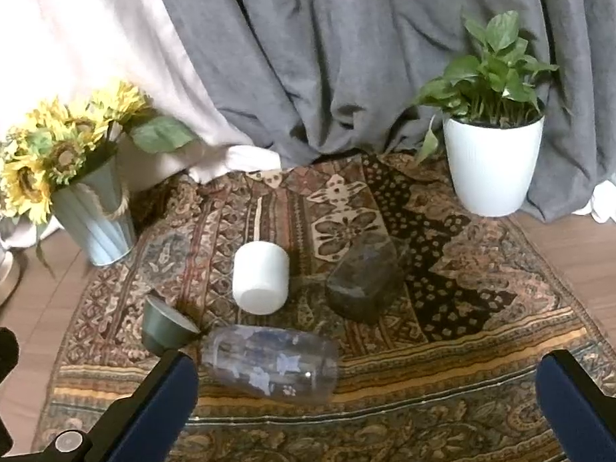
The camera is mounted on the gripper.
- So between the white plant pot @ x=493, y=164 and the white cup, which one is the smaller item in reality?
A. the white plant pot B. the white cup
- B.
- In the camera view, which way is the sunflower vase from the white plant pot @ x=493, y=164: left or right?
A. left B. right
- A.
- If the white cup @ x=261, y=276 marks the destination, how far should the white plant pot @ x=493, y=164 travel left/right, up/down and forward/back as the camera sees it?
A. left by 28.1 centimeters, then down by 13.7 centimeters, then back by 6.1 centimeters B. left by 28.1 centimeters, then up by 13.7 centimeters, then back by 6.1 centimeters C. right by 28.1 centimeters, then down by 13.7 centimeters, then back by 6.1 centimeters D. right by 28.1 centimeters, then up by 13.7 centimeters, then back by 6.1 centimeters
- A.
